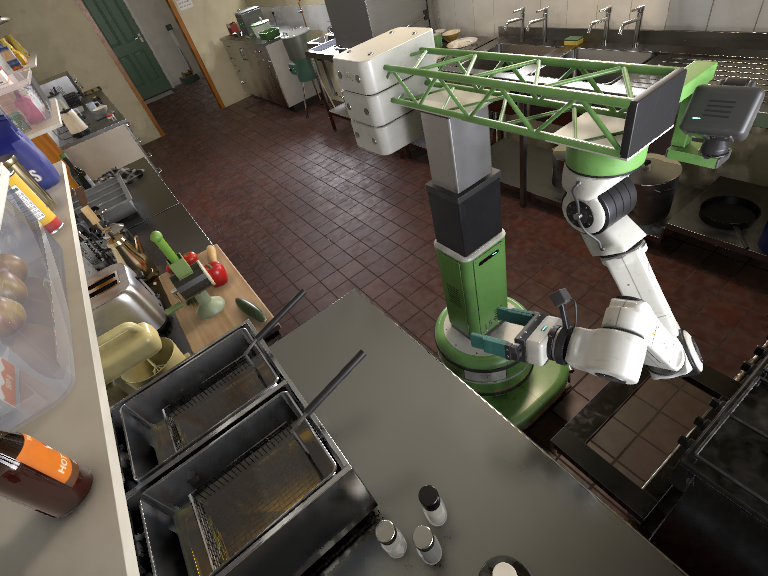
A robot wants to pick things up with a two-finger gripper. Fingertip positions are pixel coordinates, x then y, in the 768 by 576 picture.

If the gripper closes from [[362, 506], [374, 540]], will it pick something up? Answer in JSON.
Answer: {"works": false, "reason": "finger_hits_object"}

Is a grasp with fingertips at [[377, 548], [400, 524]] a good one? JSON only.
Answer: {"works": true}

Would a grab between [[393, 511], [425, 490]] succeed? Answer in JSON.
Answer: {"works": false, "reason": "finger_hits_object"}

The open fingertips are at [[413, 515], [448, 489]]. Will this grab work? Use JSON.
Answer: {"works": true}

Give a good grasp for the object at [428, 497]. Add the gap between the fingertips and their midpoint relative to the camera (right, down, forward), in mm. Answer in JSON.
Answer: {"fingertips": [[417, 508], [444, 494]], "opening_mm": 55, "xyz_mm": [86, 391, 741]}

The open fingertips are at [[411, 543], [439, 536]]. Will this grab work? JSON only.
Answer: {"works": true}

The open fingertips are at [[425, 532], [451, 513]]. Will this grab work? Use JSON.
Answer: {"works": false, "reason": "finger_hits_object"}

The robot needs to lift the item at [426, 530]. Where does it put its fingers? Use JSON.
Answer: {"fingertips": [[412, 552], [438, 532]]}

